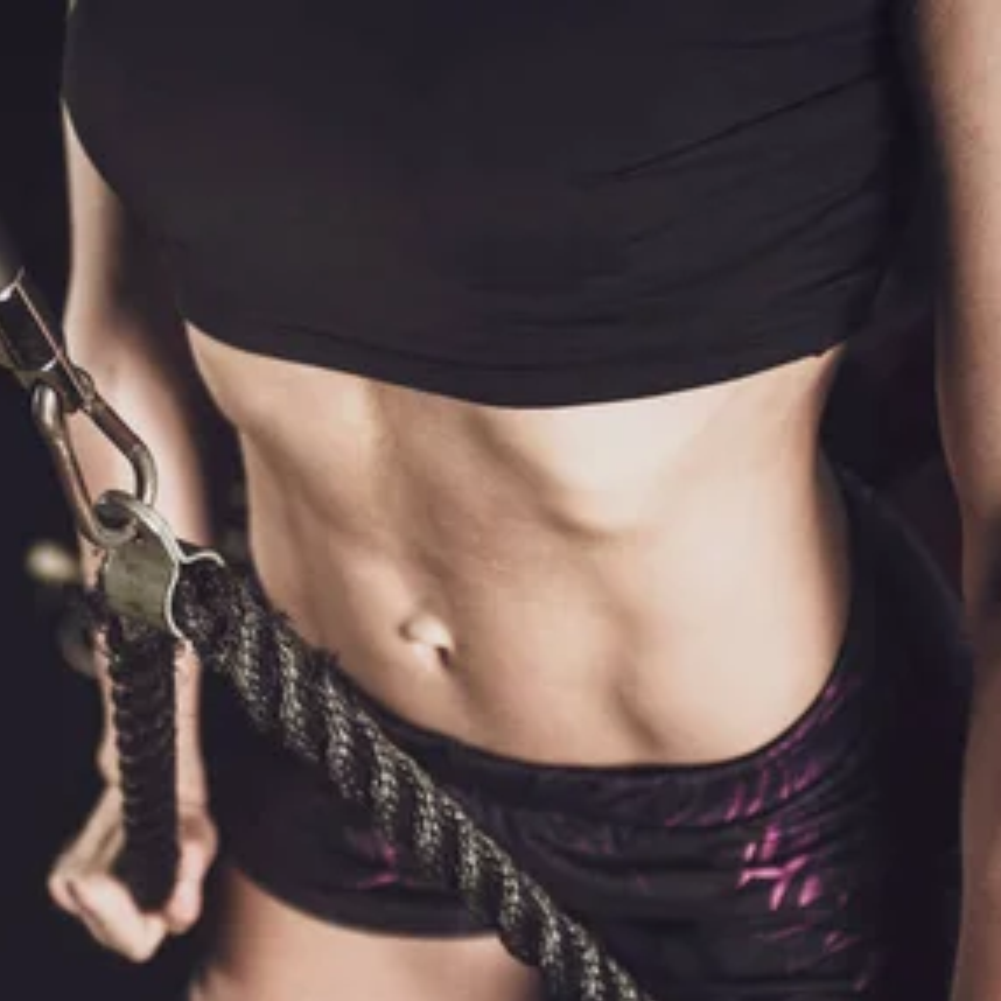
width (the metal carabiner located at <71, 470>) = 0.04 meters
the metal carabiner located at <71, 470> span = 0.08 meters
